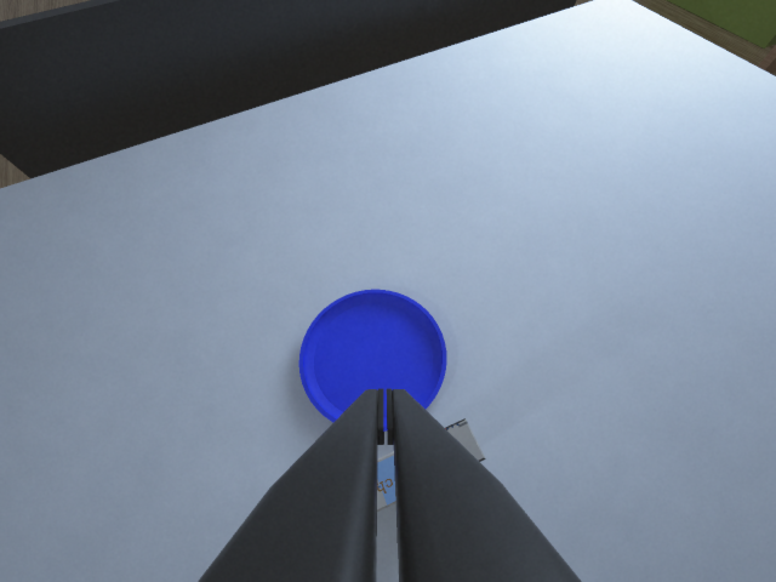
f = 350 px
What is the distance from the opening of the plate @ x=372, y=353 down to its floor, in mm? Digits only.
8

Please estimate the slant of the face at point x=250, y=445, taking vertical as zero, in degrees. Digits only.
90

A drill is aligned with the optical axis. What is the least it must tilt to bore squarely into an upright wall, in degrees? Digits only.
61

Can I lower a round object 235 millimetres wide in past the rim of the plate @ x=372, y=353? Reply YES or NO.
NO.

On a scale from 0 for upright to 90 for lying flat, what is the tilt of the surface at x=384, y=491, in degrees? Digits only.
90

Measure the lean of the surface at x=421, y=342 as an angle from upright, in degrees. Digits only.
90

